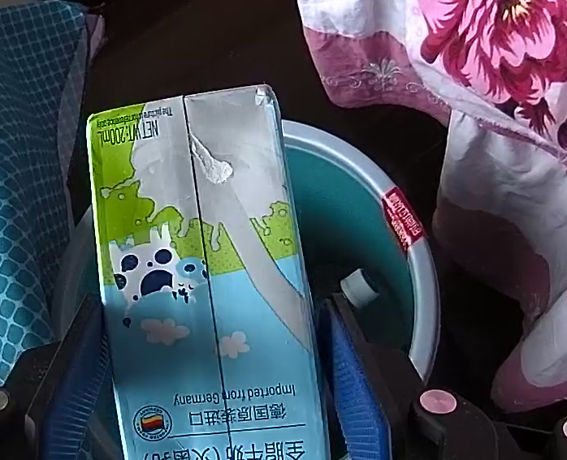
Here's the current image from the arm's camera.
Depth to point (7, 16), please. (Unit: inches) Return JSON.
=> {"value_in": 15.8}
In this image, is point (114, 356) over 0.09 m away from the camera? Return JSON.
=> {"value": true}
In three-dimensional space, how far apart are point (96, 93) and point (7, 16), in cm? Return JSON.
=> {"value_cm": 66.5}
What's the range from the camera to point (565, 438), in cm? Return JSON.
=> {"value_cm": 7.3}
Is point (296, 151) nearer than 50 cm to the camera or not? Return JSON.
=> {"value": true}
